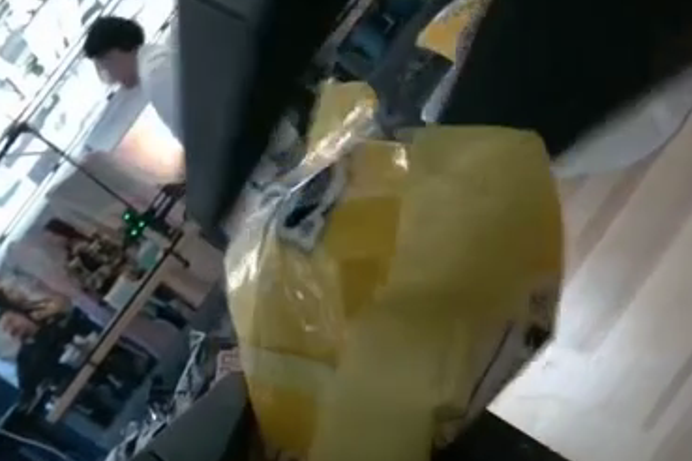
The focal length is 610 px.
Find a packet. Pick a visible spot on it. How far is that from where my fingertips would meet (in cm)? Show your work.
Where the fingertips would meet: at (336, 405), depth ~ 11.0 cm
Packet: at (394, 259), depth ~ 7.1 cm
Forward = object depth - fingertip depth = 7.1 - 11.0 = -3.9 cm
Right of the fingertips ~ 0.3 cm
Down from the fingertips ~ -2.4 cm
Distance = sqrt(forward**2 + right**2 + down**2) = sqrt((-3.9)**2 + 0.3**2 + (-2.4)**2) = 4.6 cm
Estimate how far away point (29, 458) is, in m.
3.963
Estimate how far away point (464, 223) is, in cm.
7.0
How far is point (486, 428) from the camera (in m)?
0.082
